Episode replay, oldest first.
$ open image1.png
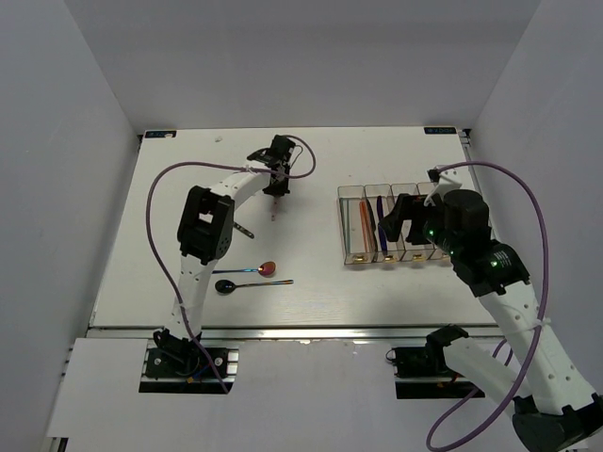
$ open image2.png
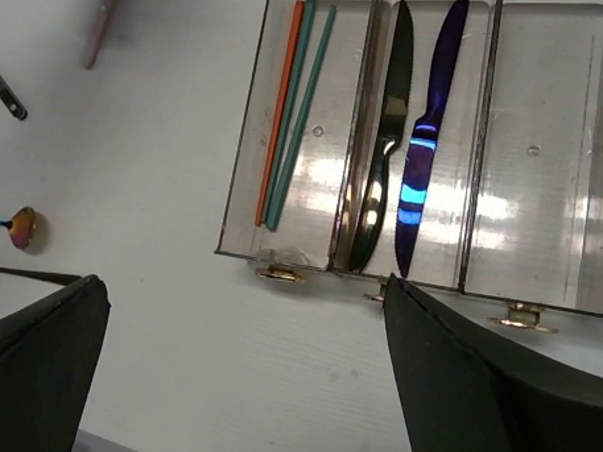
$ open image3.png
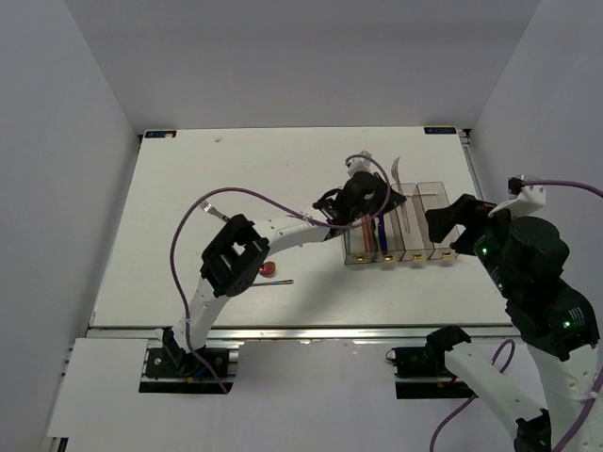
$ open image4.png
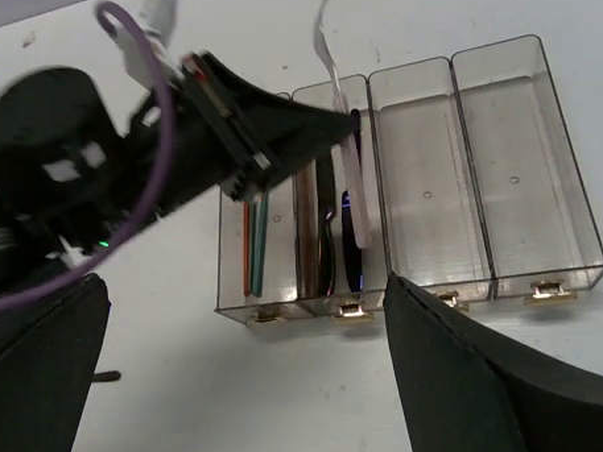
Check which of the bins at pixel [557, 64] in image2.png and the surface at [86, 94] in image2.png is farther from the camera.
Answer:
the surface at [86, 94] in image2.png
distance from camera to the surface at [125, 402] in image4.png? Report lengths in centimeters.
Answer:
about 53.0 centimeters
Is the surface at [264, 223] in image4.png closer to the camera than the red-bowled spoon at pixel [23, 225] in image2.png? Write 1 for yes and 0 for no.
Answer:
0
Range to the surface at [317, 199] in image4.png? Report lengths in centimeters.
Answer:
about 54.7 centimeters
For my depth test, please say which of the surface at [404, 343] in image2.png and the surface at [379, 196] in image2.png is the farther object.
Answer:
the surface at [379, 196] in image2.png
